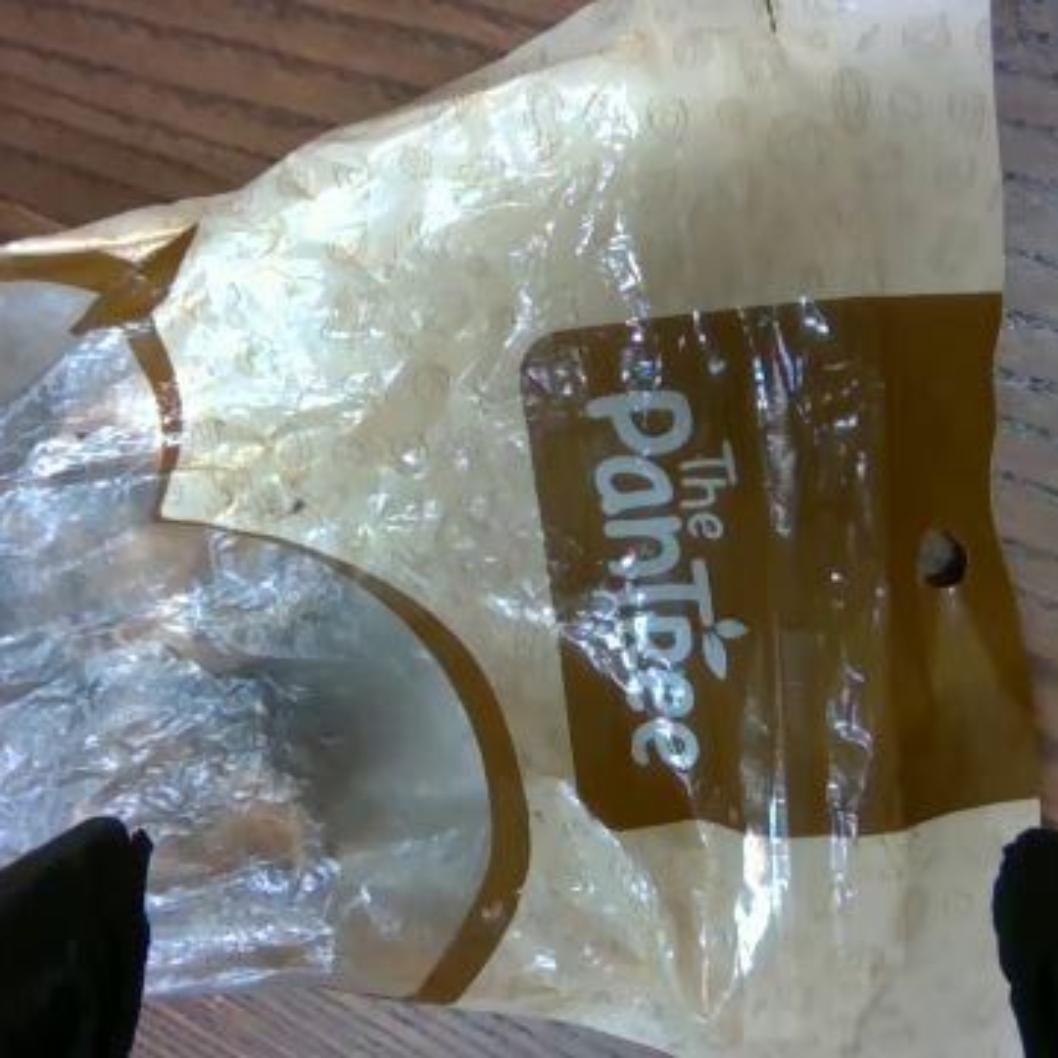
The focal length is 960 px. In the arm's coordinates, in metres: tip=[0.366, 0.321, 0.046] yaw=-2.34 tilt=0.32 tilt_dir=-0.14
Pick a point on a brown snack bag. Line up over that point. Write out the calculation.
Brown snack bag: pixel (357, 518)
Going straight down, the gripper lands at: (648, 727)
Offset right in the picture ≈ -0.039 m
Offset up in the picture ≈ 0.029 m
Picture right, in the arm's axes = (cos(yaw), sin(yaw)) = (cos(-2.34), sin(-2.34)) = (-0.696, -0.718)
Picture up, in the arm's axes = (-sin(yaw), cos(yaw)) = (0.718, -0.696)
Move = offset right × picture right + offset up × picture up = -0.039 × (-0.696, -0.718) + 0.029 × (0.718, -0.696) = (0.048, 0.008) m
Goal = tip + move = (0.366, 0.321) + (0.048, 0.008) = (0.414, 0.329) m
Distance to move = √(0.048² + 0.008²) = 0.049 m
Lined up before moving (within 0.02 m)? 0.049 ≥ 0.02, so no
